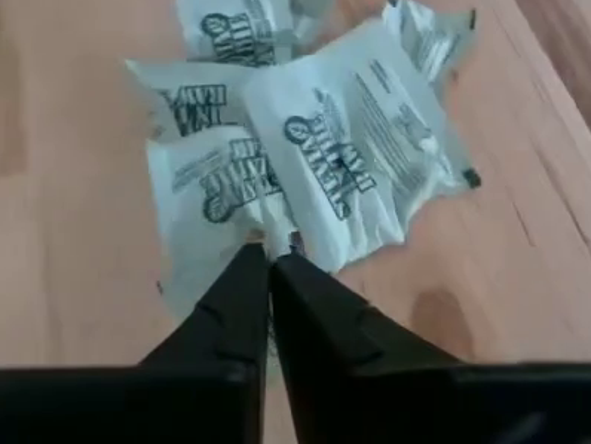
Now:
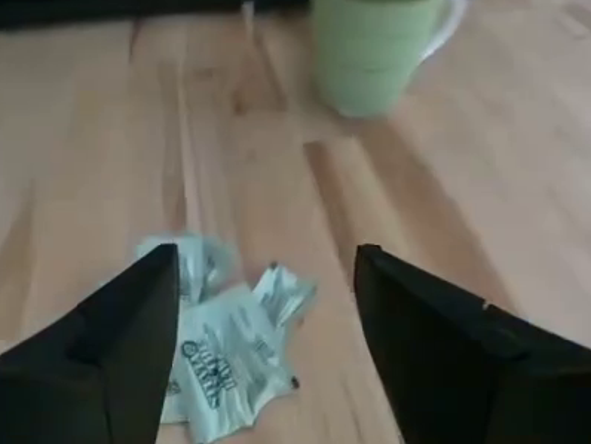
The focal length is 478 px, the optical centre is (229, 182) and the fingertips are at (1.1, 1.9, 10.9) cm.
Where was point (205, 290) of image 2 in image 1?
[297, 48]
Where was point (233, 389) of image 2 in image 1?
[372, 191]
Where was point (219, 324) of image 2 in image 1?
[339, 89]
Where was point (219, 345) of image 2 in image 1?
[341, 122]
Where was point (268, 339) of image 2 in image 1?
[419, 110]
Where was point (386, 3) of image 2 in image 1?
out of view
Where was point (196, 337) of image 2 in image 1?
[307, 111]
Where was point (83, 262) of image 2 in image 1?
[94, 42]
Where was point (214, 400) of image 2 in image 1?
[342, 206]
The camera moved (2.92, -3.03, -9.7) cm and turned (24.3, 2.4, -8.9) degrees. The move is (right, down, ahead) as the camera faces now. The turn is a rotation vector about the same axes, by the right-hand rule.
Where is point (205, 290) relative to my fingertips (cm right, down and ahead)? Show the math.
Same point in image 1: (297, 48)
Lens distortion: small
With the camera's turn undone = (297, 48) rotated by (-24.3, -2.4, 8.9) degrees = (279, 264)
Shift in x = 279 - 205 = 74 px
Pixels from centre = 279 - 229 = 50 px
Depth = (focal length * move right - pixels from centre * move ahead) / shift = (478 * 2.92 - 50 * (-9.7)) / 74 = (1395.76 - (-485)) / 74 = 1880.76 / 74 = 25.4 cm
Right of the camera = (x - centre x) * depth / focal length = (205 - 229) * 25.4 / 478 = -1.3 cm
Down from the camera = (y - centre y) * depth / focal length = (290 - 182) * 25.4 / 478 = 5.7 cm
From the fingertips = (right, down, depth) - fingertips = (-1.3, 5.7, 25.4) - (1.1, 1.9, 10.9) = (-2.4, 3.8, 14.5) cm
Is that point where the fingertips would close? no
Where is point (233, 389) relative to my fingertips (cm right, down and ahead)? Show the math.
Same point in image 1: (372, 191)
Lens distortion: small
With the camera's turn undone = (372, 191) rotated by (-24.3, -2.4, 8.9) degrees = (345, 431)
Shift in x = 345 - 233 = 112 px
Pixels from centre = 345 - 229 = 116 px
Depth = (focal length * move right - pixels from centre * move ahead) / shift = (478 * 2.92 - 116 * (-9.7)) / 112 = (1395.76 - (-1125.2)) / 112 = 2520.96 / 112 = 22.5 cm
Right of the camera = (x - centre x) * depth / focal length = (233 - 229) * 22.5 / 478 = 0.2 cm
Down from the camera = (y - centre y) * depth / focal length = (389 - 182) * 22.5 / 478 = 9.7 cm
From the fingertips = (right, down, depth) - fingertips = (0.2, 9.7, 22.5) - (1.1, 1.9, 10.9) = (-0.9, 7.8, 11.6) cm
Is that point where the fingertips would close? no
